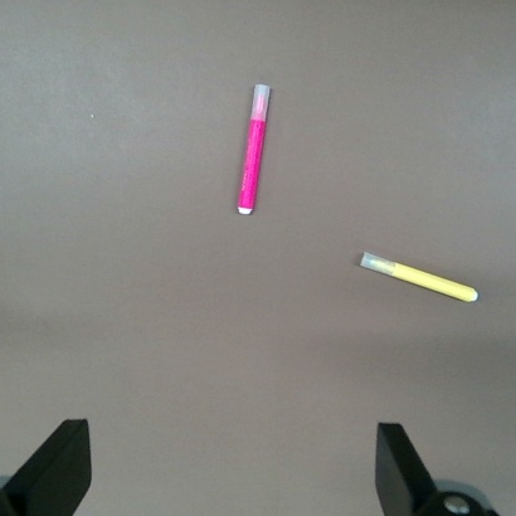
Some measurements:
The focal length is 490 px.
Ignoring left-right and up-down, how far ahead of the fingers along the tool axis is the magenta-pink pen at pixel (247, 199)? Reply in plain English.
About 37 centimetres.
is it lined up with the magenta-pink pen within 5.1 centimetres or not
no
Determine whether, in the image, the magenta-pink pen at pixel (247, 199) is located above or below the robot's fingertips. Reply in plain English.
The magenta-pink pen at pixel (247, 199) appears above the robot's fingertips in the image.
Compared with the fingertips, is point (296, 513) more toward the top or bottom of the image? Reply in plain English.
Point (296, 513) is nearer the bottom of the image than the fingertips.
